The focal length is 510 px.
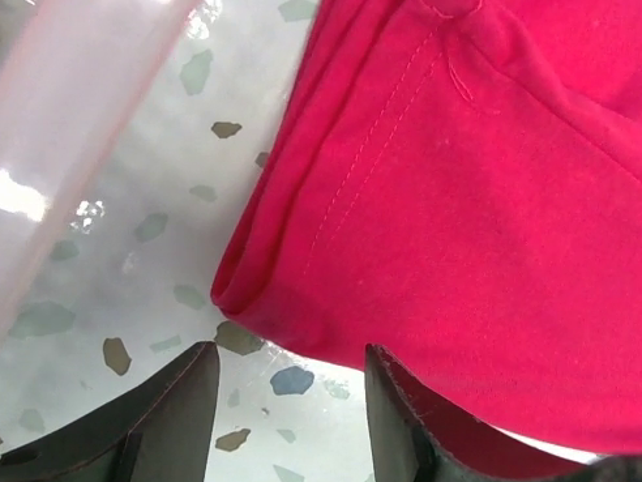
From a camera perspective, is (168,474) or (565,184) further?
(565,184)

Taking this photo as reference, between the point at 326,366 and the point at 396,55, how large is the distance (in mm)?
108

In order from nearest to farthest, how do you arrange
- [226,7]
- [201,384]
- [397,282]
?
[201,384]
[226,7]
[397,282]

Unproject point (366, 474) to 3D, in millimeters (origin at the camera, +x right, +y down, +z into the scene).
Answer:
(18, 93, 197)

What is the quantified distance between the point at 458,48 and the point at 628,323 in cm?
13.1

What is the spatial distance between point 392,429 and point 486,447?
25 millimetres

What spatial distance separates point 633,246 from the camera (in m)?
0.196

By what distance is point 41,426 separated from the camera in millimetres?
167

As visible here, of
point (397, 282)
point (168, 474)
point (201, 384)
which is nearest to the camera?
point (168, 474)

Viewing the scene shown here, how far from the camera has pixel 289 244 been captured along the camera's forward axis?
169 mm

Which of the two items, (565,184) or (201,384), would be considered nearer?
(201,384)

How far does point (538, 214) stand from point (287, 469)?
0.438 feet

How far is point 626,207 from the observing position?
19.2 centimetres

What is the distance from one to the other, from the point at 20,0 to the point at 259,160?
7.7 centimetres

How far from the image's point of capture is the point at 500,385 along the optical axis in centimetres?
19.9

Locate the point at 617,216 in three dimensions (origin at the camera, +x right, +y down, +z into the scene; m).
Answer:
(0.112, -0.009, 0.192)

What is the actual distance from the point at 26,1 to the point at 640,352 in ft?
0.817

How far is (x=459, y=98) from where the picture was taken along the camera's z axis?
17.0cm

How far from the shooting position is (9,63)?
140mm

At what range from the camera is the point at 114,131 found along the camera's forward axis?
0.153m

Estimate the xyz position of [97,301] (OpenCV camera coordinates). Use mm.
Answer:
(-72, 19, 163)

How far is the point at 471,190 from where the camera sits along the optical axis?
0.178 meters

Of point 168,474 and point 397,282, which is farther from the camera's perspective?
point 397,282
